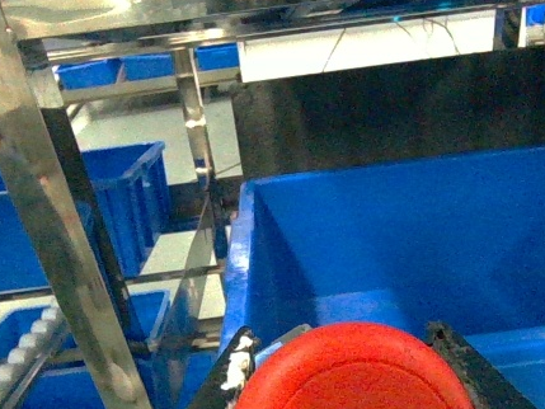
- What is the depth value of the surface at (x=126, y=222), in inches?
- It's 31.2 in away.
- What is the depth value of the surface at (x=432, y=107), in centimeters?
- Around 57.4 cm.
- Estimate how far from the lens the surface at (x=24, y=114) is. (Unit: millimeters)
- The depth is 285 mm.
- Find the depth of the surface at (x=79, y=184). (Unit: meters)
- The depth is 0.335 m.
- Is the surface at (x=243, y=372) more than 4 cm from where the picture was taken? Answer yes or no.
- yes
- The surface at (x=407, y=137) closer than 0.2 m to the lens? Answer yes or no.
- no
